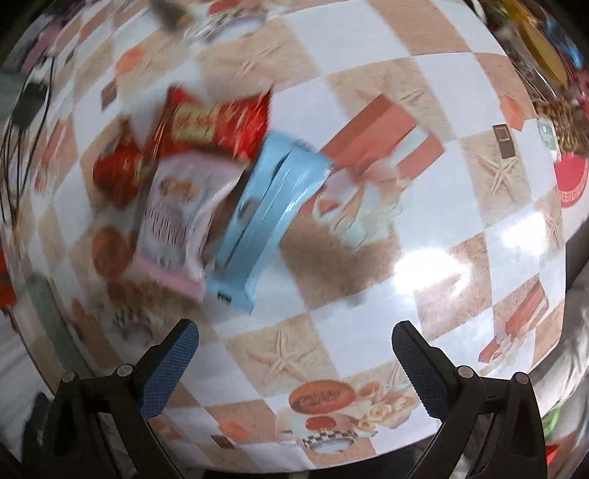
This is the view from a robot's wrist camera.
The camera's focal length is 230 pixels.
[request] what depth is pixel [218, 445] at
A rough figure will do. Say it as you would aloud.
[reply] One hundred seventy-six millimetres
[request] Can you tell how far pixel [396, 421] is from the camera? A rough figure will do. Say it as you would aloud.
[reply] One hundred fifty-six millimetres
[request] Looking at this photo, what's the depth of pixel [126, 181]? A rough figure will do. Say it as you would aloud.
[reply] One hundred thirty-one millimetres
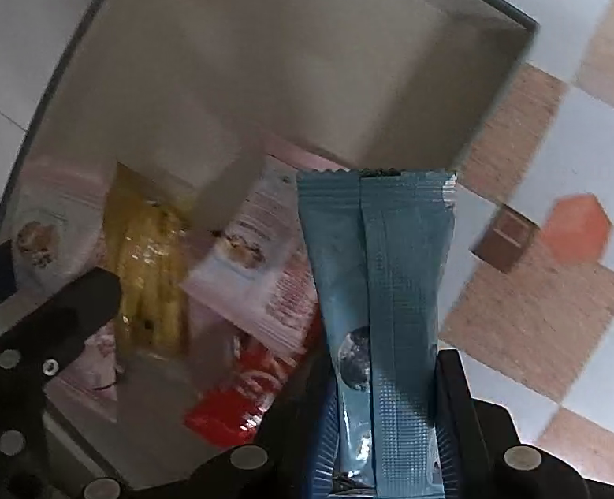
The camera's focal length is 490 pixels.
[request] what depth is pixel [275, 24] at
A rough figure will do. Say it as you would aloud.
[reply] One hundred eighty-nine millimetres
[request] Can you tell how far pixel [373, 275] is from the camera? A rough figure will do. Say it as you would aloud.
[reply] One hundred five millimetres
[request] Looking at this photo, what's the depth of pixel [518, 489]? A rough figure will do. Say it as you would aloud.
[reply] Sixty-six millimetres
